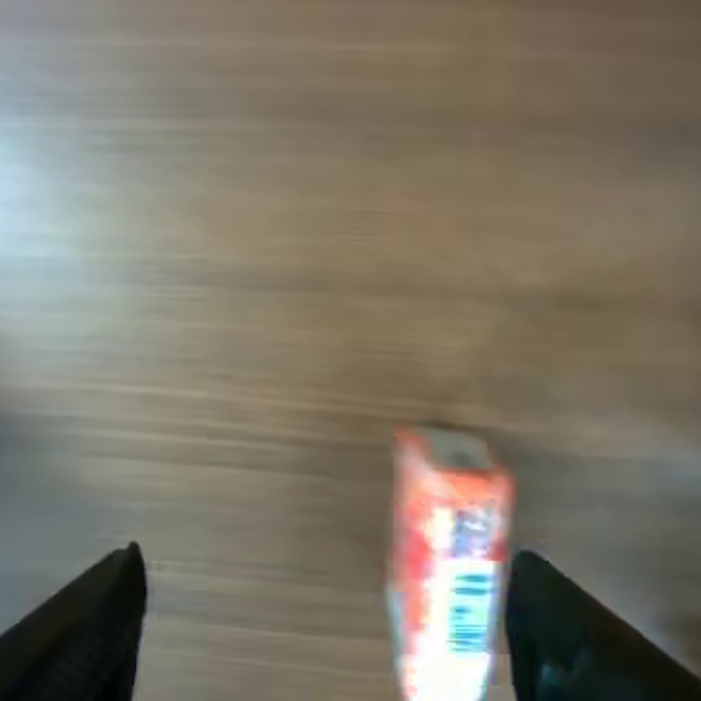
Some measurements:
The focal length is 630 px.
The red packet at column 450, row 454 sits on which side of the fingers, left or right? Right
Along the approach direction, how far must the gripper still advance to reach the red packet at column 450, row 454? 90 millimeters
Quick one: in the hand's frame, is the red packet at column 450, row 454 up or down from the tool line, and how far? 38 millimeters down
